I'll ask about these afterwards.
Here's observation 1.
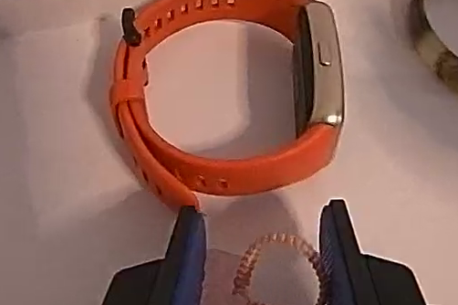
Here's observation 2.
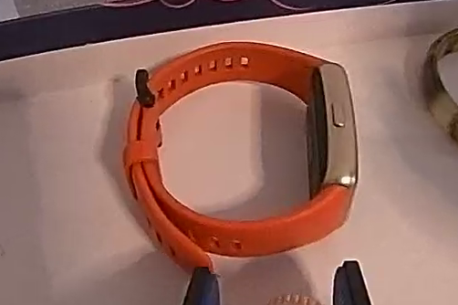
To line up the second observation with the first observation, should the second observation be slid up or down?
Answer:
up
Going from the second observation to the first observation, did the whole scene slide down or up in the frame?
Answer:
up
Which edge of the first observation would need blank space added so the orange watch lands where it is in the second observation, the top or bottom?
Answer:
top
